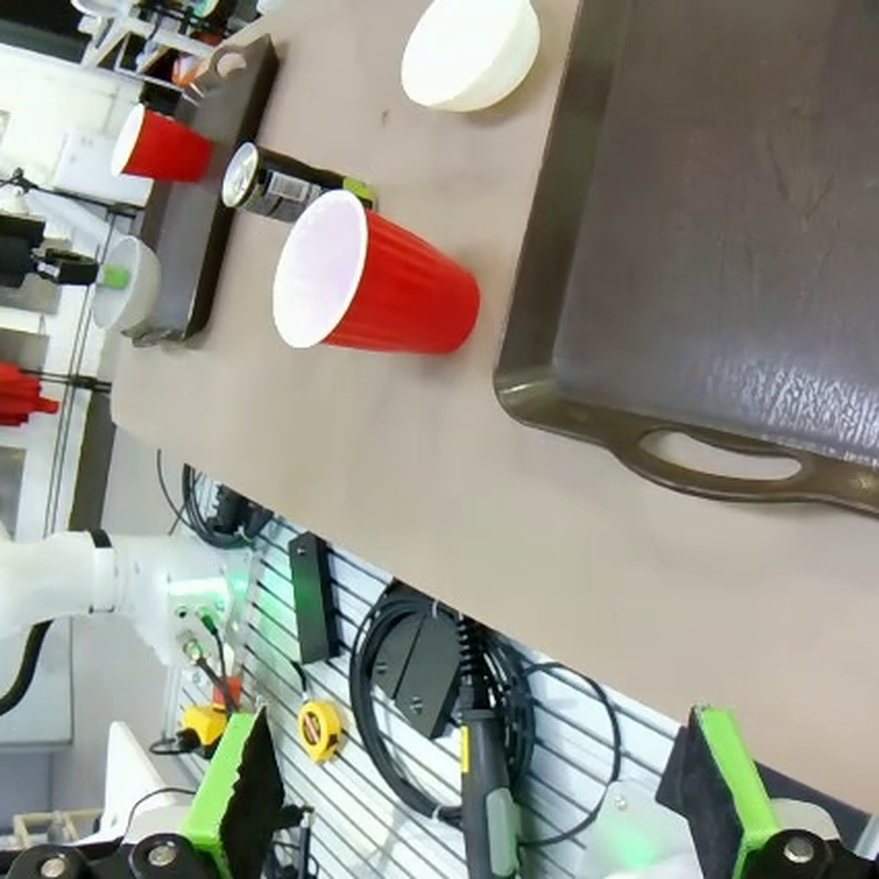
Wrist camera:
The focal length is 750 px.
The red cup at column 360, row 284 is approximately 0.08 meters in width.
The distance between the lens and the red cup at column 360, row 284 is 0.40 meters.
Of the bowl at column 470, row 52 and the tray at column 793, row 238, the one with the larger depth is the bowl.
